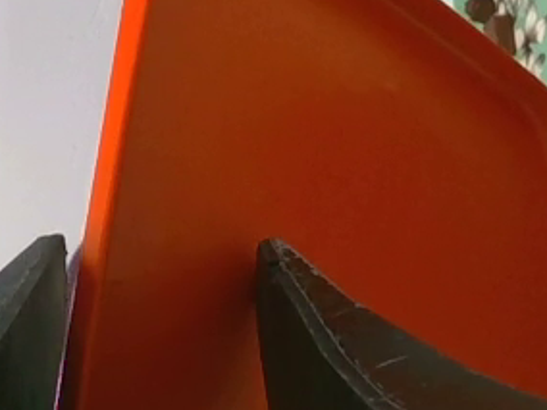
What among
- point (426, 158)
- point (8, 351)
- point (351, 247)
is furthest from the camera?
point (426, 158)

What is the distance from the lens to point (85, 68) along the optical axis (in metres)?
0.79

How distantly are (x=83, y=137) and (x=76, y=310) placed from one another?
2.298ft

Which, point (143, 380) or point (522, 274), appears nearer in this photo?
point (143, 380)

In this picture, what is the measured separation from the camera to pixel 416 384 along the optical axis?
81mm

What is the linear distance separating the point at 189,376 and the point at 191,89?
0.05 metres

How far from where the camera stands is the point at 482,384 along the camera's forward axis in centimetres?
8.1

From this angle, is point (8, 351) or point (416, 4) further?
point (416, 4)

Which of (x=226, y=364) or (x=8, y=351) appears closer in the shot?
(x=8, y=351)

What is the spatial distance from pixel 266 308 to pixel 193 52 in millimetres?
53

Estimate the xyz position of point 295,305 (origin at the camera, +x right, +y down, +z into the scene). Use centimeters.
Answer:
(0.3, 1.4, 10.6)

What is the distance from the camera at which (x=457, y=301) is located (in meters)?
0.20

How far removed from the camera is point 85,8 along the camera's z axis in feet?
2.55

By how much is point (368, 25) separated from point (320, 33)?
0.069ft

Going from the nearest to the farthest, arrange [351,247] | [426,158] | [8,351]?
[8,351] < [351,247] < [426,158]

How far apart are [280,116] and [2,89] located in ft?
2.22

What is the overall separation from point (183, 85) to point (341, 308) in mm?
58

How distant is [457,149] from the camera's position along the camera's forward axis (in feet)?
0.70

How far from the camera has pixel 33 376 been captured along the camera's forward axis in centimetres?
10.1

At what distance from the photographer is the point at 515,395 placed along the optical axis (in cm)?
7.7

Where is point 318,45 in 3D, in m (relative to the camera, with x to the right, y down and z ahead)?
(0.010, -0.037, 0.176)

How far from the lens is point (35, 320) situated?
4.13 inches

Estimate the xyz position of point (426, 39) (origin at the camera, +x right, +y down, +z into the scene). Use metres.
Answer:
(0.042, -0.046, 0.213)
